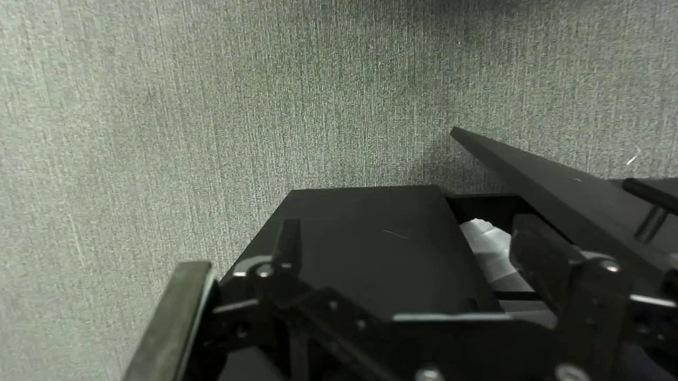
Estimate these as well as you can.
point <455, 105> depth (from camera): 837 millimetres
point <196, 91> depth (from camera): 902 millimetres
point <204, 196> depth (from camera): 973 millimetres
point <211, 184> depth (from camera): 963 millimetres
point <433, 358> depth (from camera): 77 millimetres
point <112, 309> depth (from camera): 1109 millimetres
